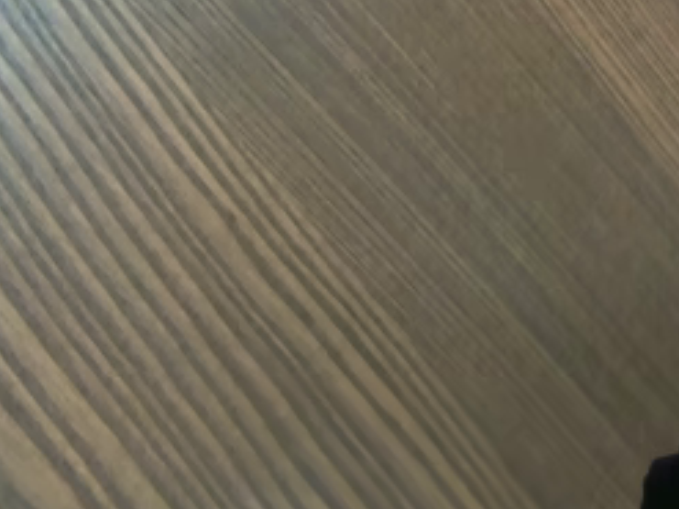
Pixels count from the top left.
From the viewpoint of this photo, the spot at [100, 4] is 25.9 cm away.
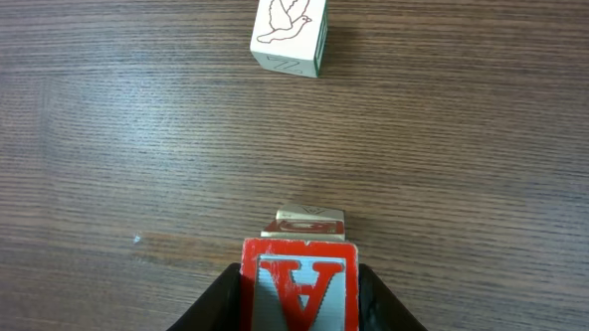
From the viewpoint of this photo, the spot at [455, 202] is 16.3 cm away.
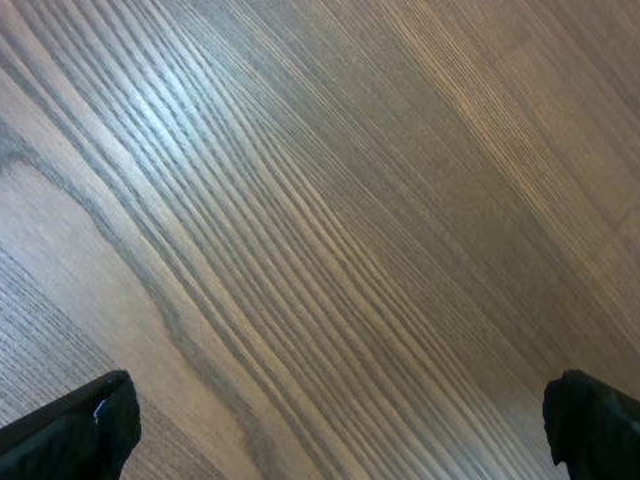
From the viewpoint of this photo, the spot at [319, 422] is 26.0 cm away.
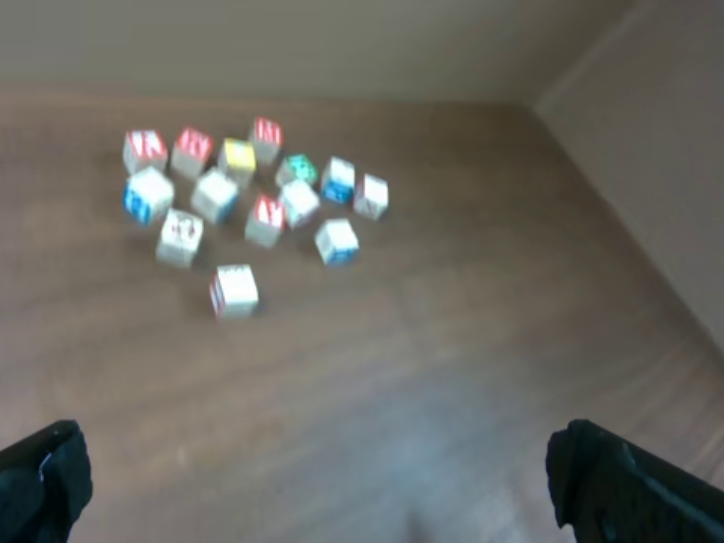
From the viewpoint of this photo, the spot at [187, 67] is 51.7 cm away.
